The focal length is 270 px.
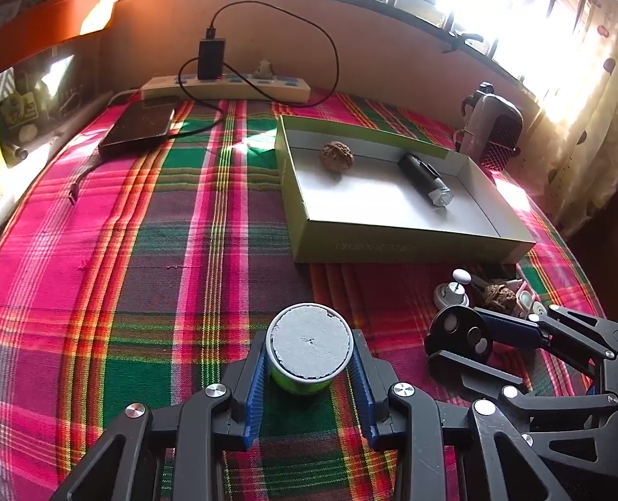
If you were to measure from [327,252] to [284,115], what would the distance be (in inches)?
5.74

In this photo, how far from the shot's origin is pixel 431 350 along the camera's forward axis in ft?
0.433

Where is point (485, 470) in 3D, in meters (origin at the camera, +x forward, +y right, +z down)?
(0.038, 0.042, 0.051)

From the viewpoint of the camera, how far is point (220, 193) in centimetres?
19.5

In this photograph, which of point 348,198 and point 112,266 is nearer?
point 112,266

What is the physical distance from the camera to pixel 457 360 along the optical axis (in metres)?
0.111

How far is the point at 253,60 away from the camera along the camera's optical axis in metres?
0.405

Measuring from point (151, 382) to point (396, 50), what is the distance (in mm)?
607

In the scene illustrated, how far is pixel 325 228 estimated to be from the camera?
0.143 meters

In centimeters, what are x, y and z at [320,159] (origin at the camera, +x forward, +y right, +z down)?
(23.5, 1.0, -8.1)

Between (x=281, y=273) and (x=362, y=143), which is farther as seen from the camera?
(x=362, y=143)

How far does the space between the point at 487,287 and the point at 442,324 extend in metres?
0.065

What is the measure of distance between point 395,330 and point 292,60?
0.489 m

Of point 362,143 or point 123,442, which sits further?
point 362,143

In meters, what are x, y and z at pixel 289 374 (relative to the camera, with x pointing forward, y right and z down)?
(0.092, -0.007, 0.045)

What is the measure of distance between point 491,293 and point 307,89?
362mm

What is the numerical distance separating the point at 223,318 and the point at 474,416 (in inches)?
4.69

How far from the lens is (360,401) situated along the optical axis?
80mm

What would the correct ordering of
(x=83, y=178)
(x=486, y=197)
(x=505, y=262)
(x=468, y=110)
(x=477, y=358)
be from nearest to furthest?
(x=477, y=358) → (x=83, y=178) → (x=505, y=262) → (x=486, y=197) → (x=468, y=110)

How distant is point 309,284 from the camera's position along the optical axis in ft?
0.515

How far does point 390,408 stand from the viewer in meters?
0.072

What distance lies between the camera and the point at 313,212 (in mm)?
198

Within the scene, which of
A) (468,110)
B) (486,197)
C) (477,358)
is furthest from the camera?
(468,110)
